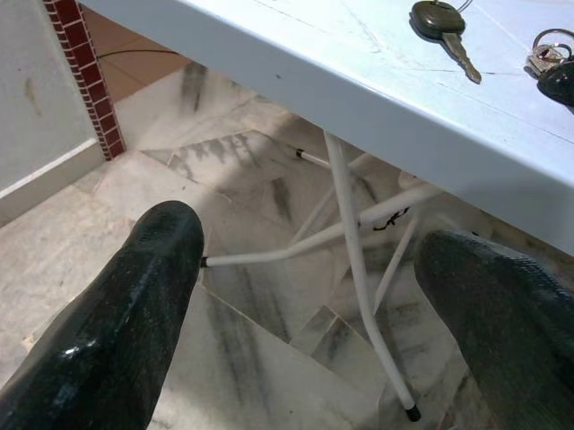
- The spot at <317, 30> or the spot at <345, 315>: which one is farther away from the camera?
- The spot at <345, 315>.
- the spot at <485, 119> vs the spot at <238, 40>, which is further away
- The spot at <238, 40>.
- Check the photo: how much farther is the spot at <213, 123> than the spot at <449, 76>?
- 39.2 in.
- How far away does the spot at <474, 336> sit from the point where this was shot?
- 3.1 in.
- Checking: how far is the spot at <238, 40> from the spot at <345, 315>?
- 30.8 in.
